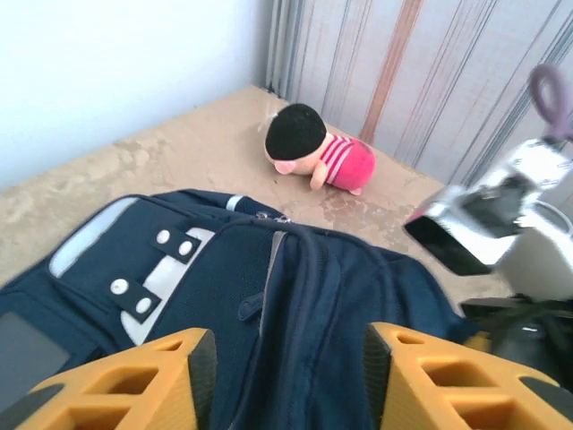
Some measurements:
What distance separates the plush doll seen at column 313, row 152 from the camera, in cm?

~53.4 centimetres

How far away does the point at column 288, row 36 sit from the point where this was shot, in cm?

~74.7 centimetres

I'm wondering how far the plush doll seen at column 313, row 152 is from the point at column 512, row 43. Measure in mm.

~337 millimetres

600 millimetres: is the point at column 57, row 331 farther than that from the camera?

No

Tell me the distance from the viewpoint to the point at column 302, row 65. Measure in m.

~0.768 metres

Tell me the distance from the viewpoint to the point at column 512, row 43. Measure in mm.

~515 millimetres

